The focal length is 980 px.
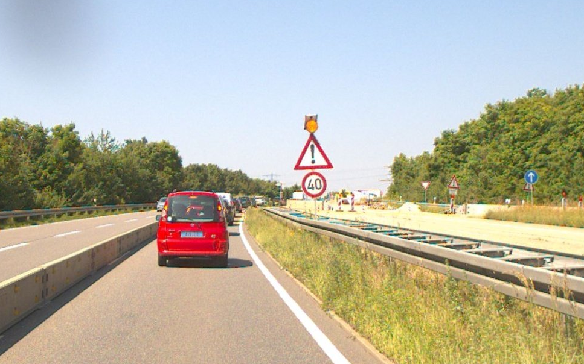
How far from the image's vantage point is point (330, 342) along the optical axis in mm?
10698

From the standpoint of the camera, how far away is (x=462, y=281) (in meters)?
11.3

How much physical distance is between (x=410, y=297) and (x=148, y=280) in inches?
306

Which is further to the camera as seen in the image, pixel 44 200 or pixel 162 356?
pixel 44 200

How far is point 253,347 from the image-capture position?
10194 mm

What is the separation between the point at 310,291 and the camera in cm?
1603

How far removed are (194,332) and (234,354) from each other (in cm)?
163

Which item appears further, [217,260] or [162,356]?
[217,260]

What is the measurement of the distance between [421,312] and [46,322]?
460cm

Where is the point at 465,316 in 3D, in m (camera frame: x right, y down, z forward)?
(1.73, 1.29, 9.90)

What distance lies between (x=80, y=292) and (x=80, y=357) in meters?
6.63

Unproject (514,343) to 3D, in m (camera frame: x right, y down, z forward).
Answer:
(1.76, 1.23, 7.87)

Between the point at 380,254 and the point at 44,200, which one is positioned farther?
the point at 44,200

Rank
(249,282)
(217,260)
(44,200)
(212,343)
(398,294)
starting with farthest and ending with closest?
(44,200)
(217,260)
(249,282)
(398,294)
(212,343)

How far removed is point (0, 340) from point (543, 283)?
568cm

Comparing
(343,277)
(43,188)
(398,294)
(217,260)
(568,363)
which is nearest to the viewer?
(568,363)

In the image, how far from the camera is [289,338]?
1114 cm

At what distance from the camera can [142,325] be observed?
38.7 ft

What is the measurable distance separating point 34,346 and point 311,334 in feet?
10.4

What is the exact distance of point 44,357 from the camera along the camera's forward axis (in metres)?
9.32

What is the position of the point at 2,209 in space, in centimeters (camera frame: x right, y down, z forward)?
(-1550, 139, 5125)

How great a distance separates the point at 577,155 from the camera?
73.9 meters

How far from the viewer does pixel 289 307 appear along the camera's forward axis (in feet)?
46.1
